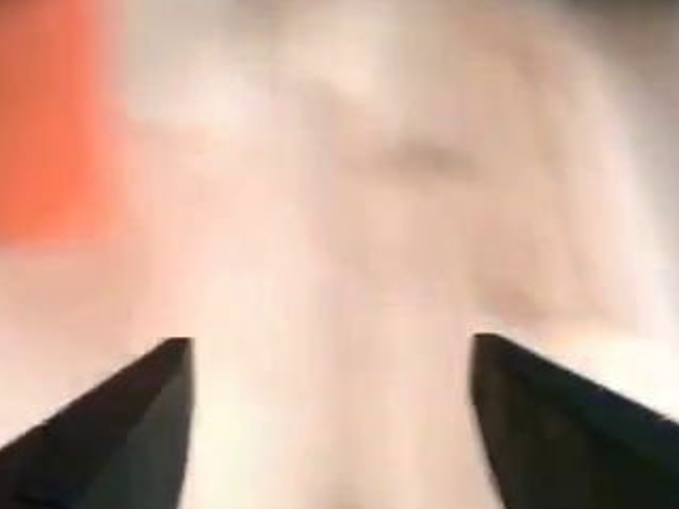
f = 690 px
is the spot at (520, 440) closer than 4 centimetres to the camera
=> Nope
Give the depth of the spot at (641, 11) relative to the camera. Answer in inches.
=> 12 inches
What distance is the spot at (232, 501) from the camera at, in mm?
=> 185 millimetres
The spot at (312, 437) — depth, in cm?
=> 20 centimetres
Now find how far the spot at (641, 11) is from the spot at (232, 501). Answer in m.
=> 0.26 metres
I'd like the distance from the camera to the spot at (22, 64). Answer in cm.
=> 14 centimetres
